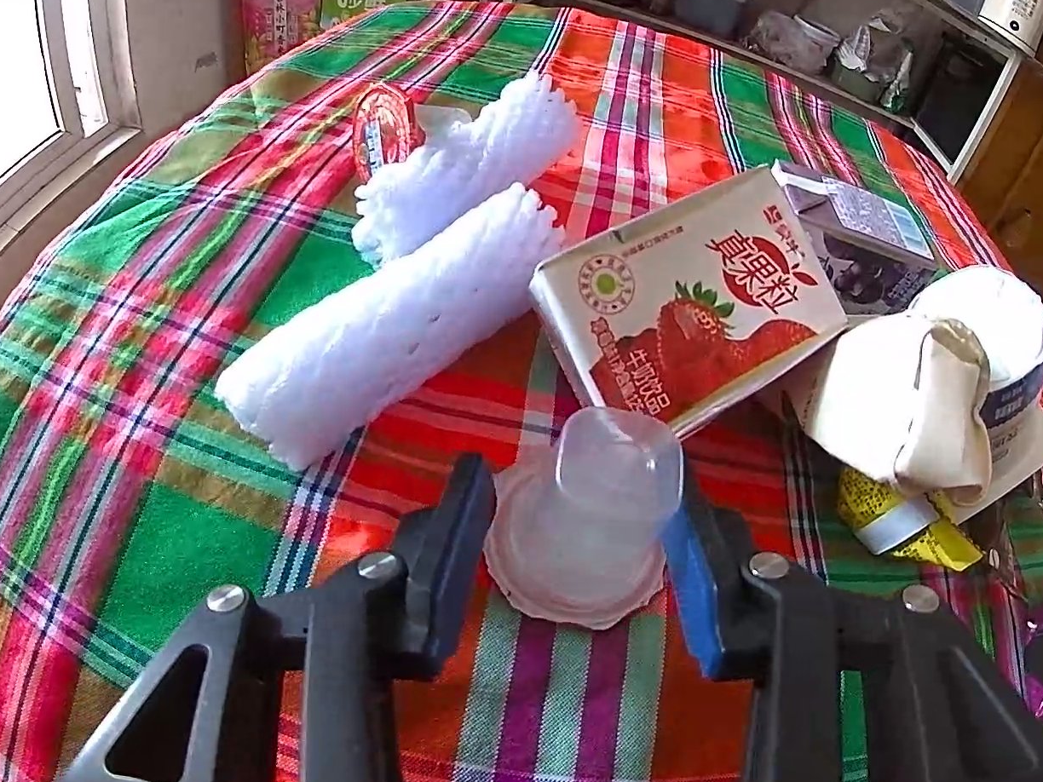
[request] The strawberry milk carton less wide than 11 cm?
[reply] yep
